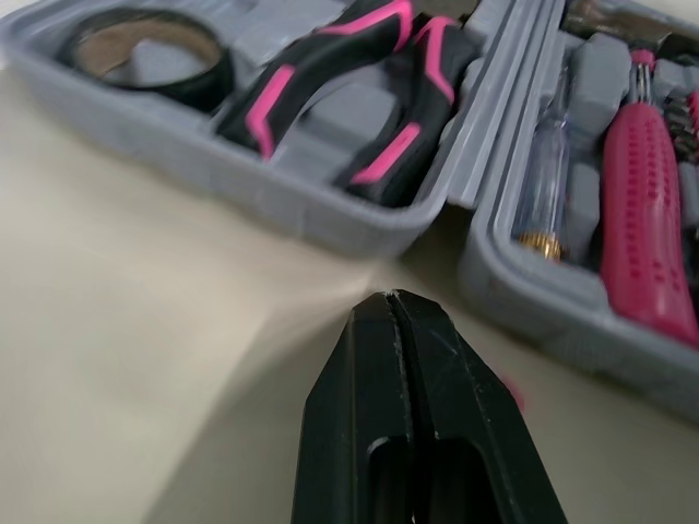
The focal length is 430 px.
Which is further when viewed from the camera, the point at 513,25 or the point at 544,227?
the point at 513,25

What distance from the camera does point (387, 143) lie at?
0.355ft

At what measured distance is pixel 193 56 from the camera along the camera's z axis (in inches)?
4.45

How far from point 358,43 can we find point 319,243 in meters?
0.072

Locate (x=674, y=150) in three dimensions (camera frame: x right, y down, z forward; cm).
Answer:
(10.9, -4.0, 14.3)

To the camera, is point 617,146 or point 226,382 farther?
point 617,146

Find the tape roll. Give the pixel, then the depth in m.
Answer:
[142,44], 0.110 m

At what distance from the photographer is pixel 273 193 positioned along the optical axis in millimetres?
93

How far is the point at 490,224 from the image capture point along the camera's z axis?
94 mm

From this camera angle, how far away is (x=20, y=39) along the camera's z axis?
10.5cm

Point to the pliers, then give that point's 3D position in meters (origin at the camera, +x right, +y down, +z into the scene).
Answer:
(433,96), at (0.023, -0.049, 0.121)

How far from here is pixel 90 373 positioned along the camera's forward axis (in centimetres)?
7.8

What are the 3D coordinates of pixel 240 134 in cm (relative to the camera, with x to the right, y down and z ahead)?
(-2.6, -3.1, 9.8)

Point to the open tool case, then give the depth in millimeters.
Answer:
(328, 225), 94 millimeters

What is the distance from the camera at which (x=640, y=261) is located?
0.325 feet

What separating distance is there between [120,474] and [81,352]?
0.024 m

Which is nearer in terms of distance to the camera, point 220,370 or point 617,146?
point 220,370

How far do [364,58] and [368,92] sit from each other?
0.021 m

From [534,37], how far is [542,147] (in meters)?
0.062

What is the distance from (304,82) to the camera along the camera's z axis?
4.48 inches
